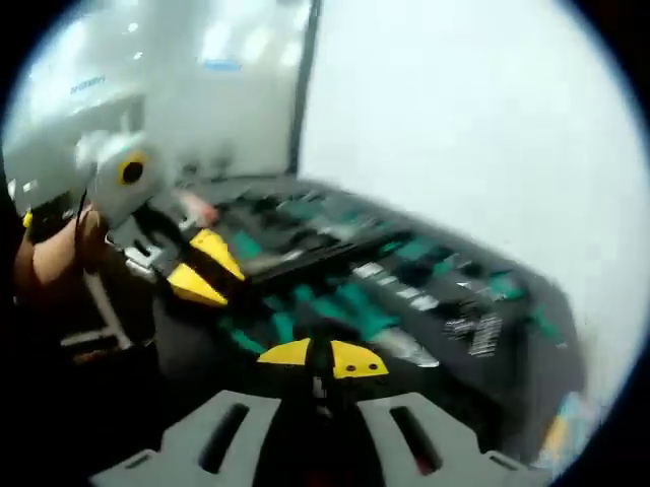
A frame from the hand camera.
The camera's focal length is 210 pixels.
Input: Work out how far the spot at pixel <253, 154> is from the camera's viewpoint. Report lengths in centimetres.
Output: 94.2 centimetres
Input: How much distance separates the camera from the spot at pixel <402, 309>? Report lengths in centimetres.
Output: 20.1 centimetres
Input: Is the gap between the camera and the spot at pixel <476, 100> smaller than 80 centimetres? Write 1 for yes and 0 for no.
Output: 1
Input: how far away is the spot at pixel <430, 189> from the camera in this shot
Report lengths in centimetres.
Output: 59.7 centimetres
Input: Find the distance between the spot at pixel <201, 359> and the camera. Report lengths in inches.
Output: 4.8 inches
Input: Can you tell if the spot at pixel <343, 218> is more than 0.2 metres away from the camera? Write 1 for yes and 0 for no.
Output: 1
